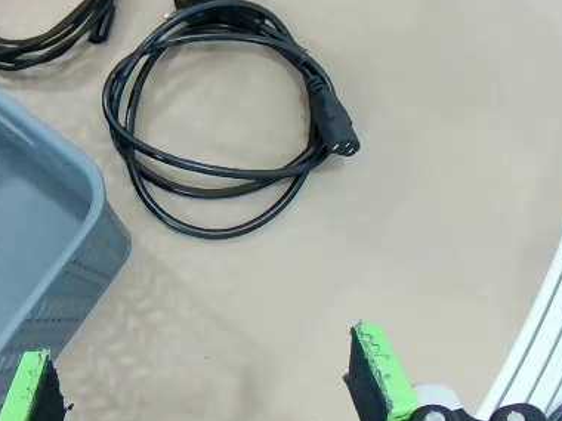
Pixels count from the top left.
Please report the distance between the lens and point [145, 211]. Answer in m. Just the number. 0.348
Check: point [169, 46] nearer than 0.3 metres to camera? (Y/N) N.
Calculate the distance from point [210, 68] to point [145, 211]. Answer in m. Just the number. 0.115
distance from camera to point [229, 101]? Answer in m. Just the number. 0.370
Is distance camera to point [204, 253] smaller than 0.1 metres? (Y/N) N.
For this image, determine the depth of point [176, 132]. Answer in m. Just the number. 0.362
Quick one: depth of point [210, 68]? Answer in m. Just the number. 0.374
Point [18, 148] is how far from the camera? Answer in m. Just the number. 0.342
